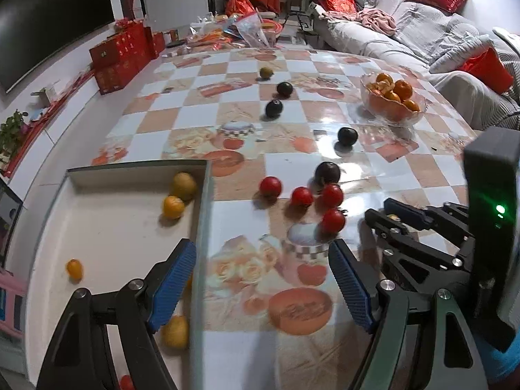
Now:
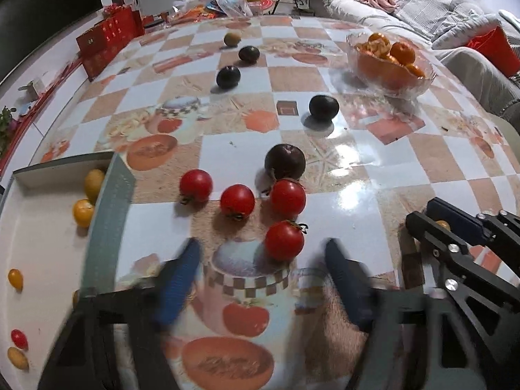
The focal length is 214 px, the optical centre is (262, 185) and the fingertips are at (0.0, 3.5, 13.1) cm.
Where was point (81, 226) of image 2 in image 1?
[166, 218]
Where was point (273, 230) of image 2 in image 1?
[327, 215]
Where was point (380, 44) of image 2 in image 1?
[386, 84]
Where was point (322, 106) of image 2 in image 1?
[347, 135]
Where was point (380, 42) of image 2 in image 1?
[386, 82]
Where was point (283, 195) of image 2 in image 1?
[331, 193]
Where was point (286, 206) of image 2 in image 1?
[333, 200]
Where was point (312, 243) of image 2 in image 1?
[348, 224]
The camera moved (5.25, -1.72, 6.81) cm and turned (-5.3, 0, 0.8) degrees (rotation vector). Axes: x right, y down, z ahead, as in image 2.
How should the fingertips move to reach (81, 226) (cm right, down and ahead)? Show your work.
Match in image 1: (166, 218)
Lens distortion: too large to triangulate
Depth ≈ 11.8 cm
Right of the camera ≈ -13.8 cm
Down from the camera ≈ 3.2 cm
From the fingertips = (right, down, depth) - fingertips = (-13.8, 3.2, 11.8) - (0.0, 3.5, 13.1) = (-13.8, -0.3, -1.3) cm
Between the fingers? no
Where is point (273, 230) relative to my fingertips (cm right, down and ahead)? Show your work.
Match in image 1: (327, 215)
Lens distortion: too large to triangulate
Depth ≈ 11.3 cm
Right of the camera = (x - centre x) × depth / focal length = (273 - 262) × 11.3 / 214 = 0.6 cm
Down from the camera = (y - centre y) × depth / focal length = (230 - 185) × 11.3 / 214 = 2.4 cm
From the fingertips = (right, down, depth) - fingertips = (0.6, 2.4, 11.3) - (0.0, 3.5, 13.1) = (0.6, -1.1, -1.8) cm
Between the fingers? maybe
